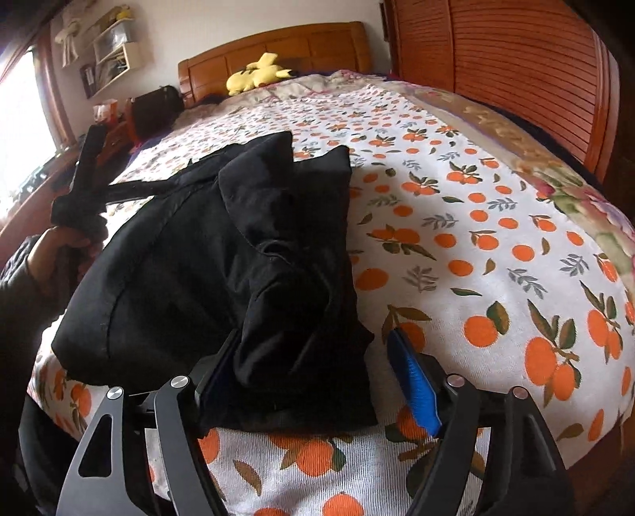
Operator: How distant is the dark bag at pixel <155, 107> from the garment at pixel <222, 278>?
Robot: 172.6 centimetres.
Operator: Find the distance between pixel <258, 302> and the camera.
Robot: 9.4 centimetres.
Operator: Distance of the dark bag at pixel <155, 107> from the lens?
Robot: 105.5 centimetres.
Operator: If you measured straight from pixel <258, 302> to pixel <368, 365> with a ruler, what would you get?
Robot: 6.2 centimetres.
